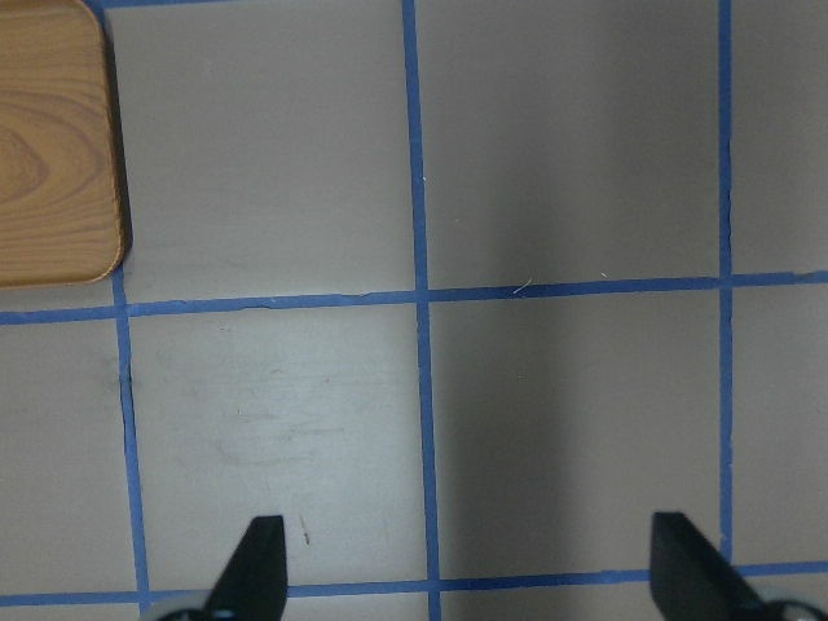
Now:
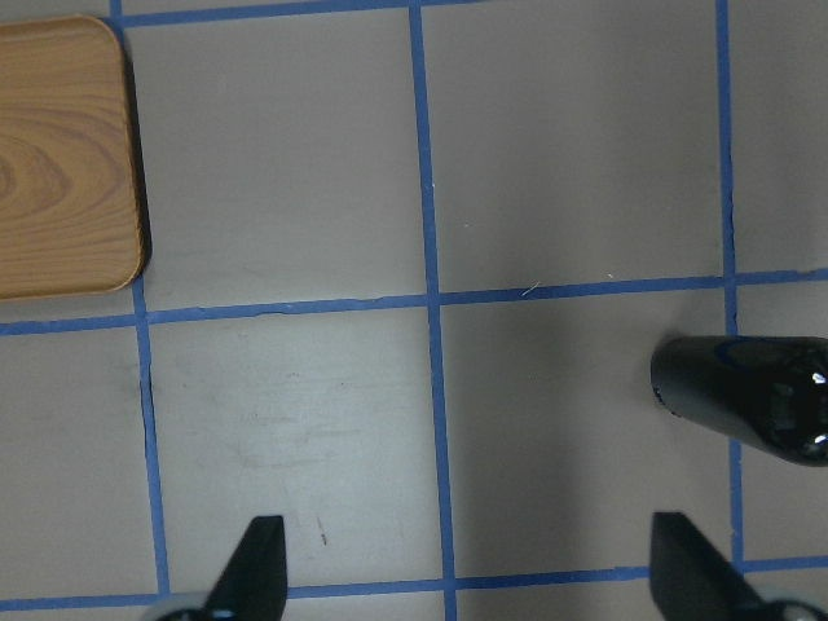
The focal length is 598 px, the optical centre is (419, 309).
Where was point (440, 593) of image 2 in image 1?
[424, 594]
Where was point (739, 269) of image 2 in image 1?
[735, 270]
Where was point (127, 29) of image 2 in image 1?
[107, 9]
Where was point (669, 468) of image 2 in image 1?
[659, 472]
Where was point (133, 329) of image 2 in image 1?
[113, 321]
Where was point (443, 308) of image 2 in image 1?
[432, 305]
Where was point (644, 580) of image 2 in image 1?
[634, 583]
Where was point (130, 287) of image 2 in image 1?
[109, 279]
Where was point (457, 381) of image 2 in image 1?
[445, 379]
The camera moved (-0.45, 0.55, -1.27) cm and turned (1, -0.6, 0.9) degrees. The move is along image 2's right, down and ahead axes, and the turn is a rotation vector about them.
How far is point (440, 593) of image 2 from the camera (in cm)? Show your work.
Match in image 1: (424, 594)
Lens distortion: small
Without the rotation = (424, 594) rotated by (-1, 0.6, -0.9) degrees = (435, 607)
Shift in y = 607 - 593 = 14 px
Pixels from centre = 607 - 309 = 298 px
Depth = (focal length × move down - pixels from centre × move ahead) / shift = (598 × 0.55 - 298 × (-1.27)) / 14 = (328.9 - (-378.46)) / 14 = 707.36 / 14 = 50.5 cm
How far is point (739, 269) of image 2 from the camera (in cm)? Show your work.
Match in image 1: (735, 270)
Lens distortion: small
Without the rotation = (735, 270) rotated by (-1, 0.6, -0.9) degrees = (742, 275)
Shift in y = 275 - 269 = 6 px, too small to triangulate
Depth ≈ 48.6 cm
